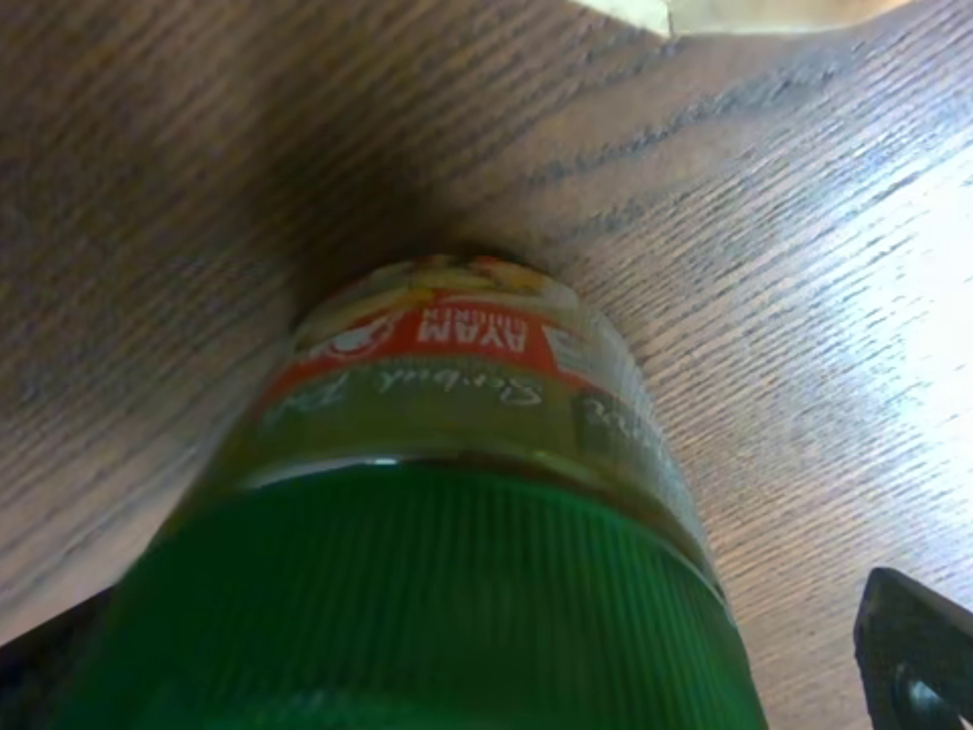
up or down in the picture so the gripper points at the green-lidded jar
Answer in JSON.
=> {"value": "up"}
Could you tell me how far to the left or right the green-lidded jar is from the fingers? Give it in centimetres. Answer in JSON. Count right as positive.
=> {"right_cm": -0.6}
